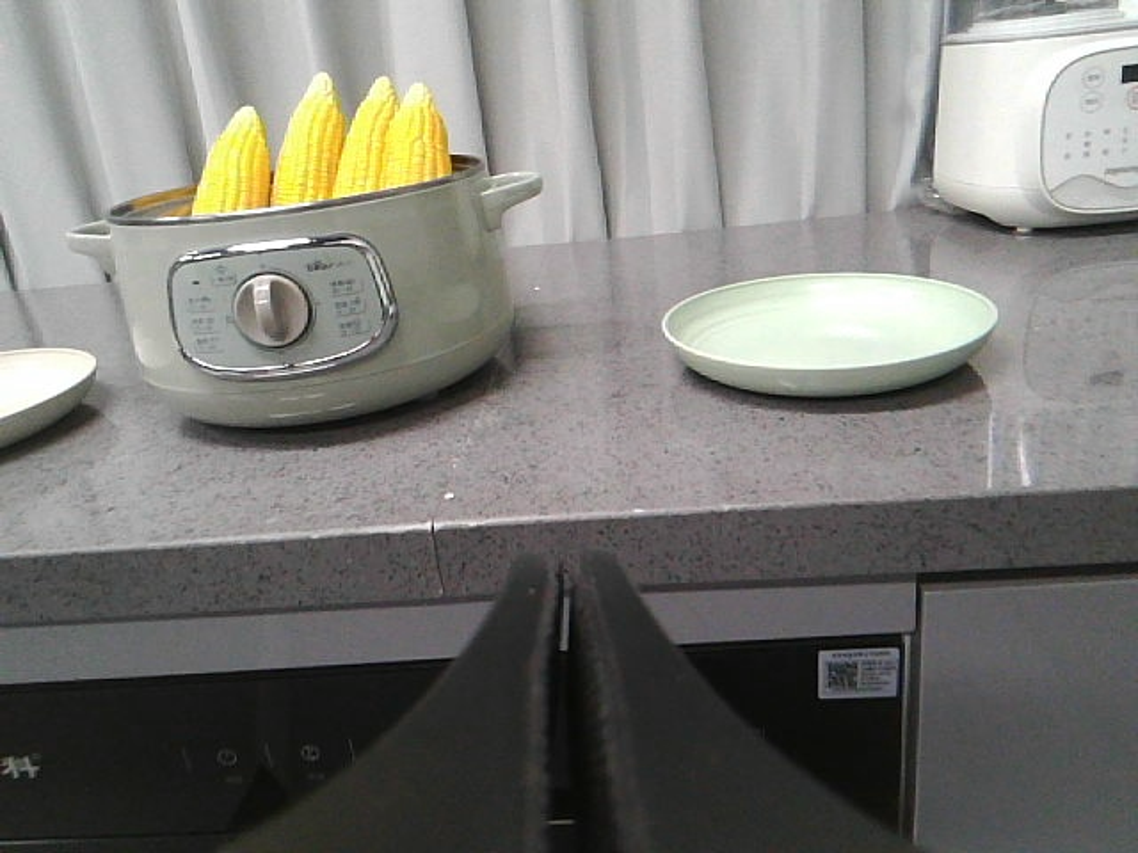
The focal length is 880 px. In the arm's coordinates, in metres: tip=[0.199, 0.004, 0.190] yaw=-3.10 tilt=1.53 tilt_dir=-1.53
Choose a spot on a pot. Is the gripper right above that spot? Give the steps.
Pot: at (333, 310)
Where the gripper would land: (567, 621)
Offset right in the picture ≈ -0.131 m
Offset up in the picture ≈ 0.377 m
Picture right, in the arm's axes = (cos(yaw), sin(yaw)) = (cos(-3.10), sin(-3.10)) = (-0.999, -0.042)
Picture up, in the arm's axes = (-sin(yaw), cos(yaw)) = (0.042, -0.999)
Move = offset right · picture right + offset up · picture up = -0.131 · (-0.999, -0.042) + 0.377 · (0.042, -0.999) = (0.147, -0.371) m
Target = tip + move = (0.199, 0.004) + (0.147, -0.371) = (0.346, -0.367) m
Length of the move = √(0.147² + (-0.371)²) = 0.399 m
Lined up (within 0.02 m)? 0.399 ≥ 0.02, so no
